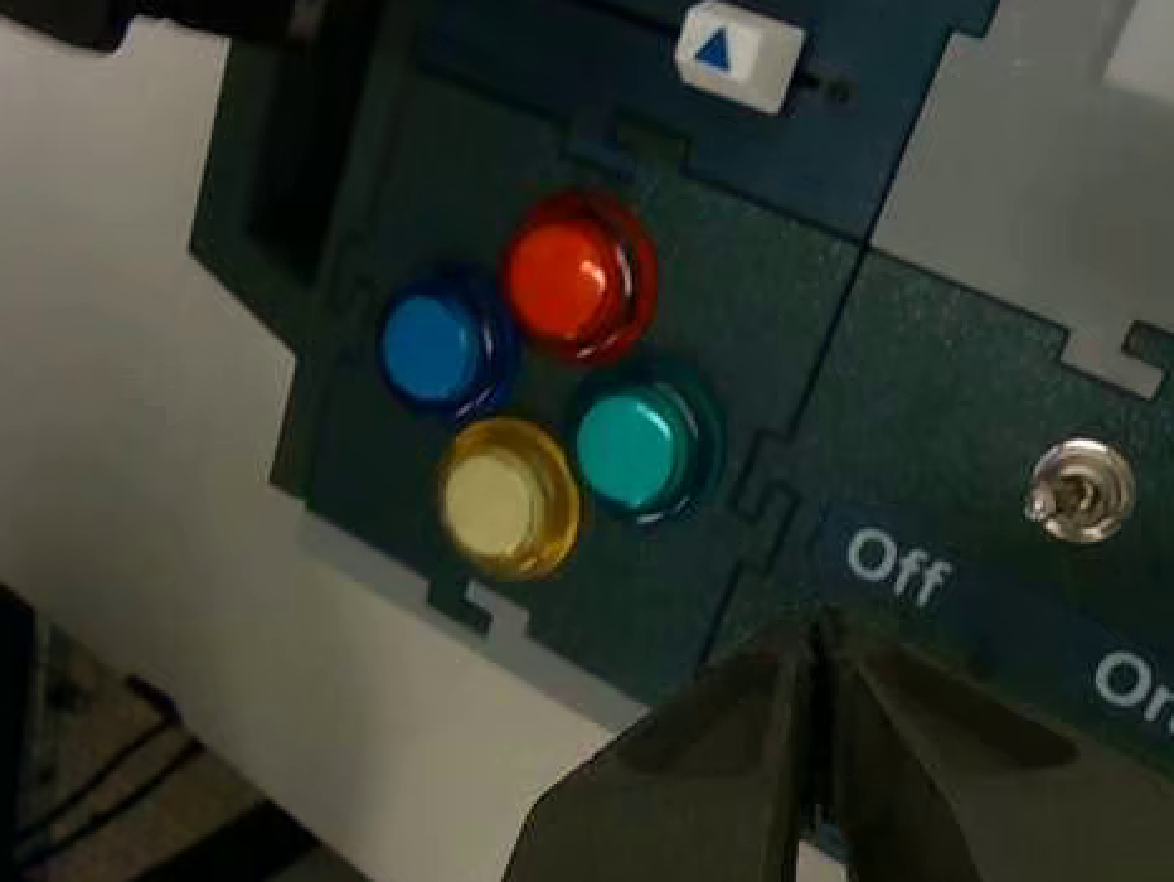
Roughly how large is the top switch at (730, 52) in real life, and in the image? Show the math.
Real size ≈ 1.9 cm
Opposite edges: (681, 35), (793, 74)
Size in the image = √((793 − 681)² + (74 − 35)²) = 119 px
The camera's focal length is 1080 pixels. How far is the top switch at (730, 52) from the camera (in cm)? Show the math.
Distance = focal length × real size / size in the image = 1080 × 1.9 / 119 = 17.2 cm
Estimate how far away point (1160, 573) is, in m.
0.175
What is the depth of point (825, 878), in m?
0.302
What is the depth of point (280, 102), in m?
0.225
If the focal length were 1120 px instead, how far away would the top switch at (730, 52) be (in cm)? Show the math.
Distance = focal length × real size / size in the image = 1120 × 1.9 / 119 = 17.9 cm
